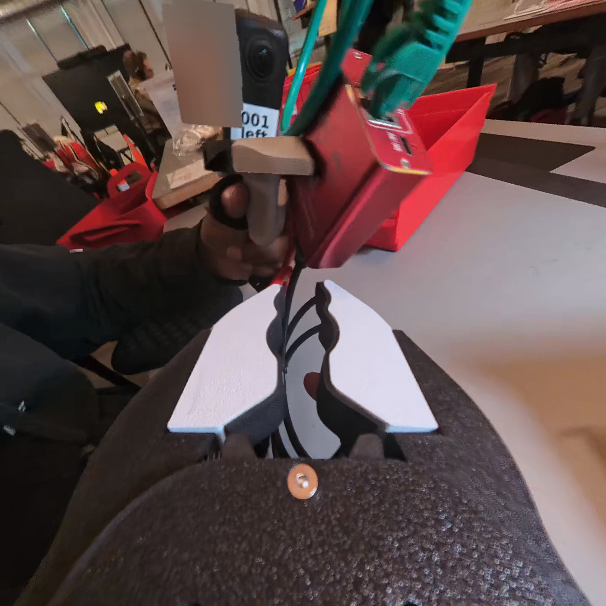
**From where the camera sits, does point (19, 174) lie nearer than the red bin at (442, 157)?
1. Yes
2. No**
2

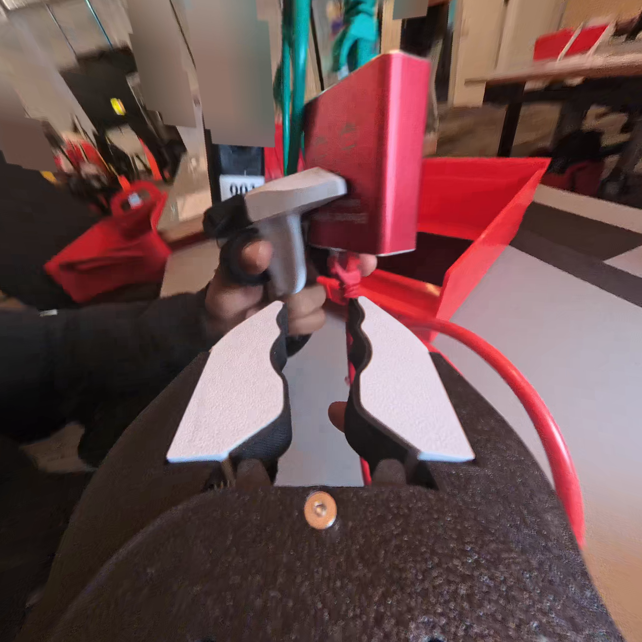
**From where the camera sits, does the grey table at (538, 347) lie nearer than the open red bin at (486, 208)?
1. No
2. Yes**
2

